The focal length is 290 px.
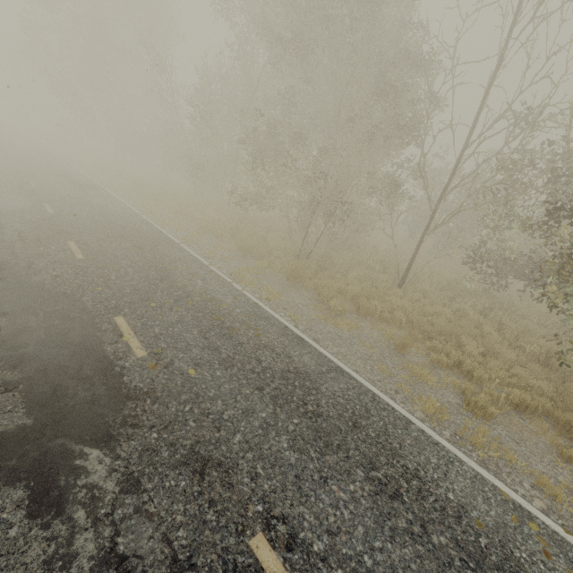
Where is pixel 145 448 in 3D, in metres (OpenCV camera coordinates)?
(-1.87, 2.15, 3.79)

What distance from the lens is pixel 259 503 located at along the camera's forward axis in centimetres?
348

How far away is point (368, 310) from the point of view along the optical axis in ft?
31.3

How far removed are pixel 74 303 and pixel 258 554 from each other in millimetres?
6049

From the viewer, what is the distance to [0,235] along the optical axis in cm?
865

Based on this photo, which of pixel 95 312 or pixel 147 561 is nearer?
pixel 147 561

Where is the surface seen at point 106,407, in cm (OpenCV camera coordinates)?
(-264, 179, 422)

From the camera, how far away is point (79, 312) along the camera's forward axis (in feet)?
20.0

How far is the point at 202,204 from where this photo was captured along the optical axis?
19.7 meters

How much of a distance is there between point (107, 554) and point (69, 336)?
3.88 m

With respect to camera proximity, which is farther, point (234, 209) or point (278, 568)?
point (234, 209)

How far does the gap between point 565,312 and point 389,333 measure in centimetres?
505

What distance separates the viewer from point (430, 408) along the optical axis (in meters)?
5.86

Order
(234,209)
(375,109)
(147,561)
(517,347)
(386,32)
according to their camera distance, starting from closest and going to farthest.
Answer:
(147,561), (517,347), (375,109), (386,32), (234,209)

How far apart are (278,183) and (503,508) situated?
1538cm

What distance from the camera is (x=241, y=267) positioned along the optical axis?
35.5 feet

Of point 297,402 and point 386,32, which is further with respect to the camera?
point 386,32

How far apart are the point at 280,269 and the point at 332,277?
2.32 meters

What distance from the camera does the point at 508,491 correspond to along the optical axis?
452 centimetres

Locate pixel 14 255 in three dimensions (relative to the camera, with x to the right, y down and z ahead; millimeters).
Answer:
(-7336, -834, 7734)

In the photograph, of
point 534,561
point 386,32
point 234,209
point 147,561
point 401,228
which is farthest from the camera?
point 401,228

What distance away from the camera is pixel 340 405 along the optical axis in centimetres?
534
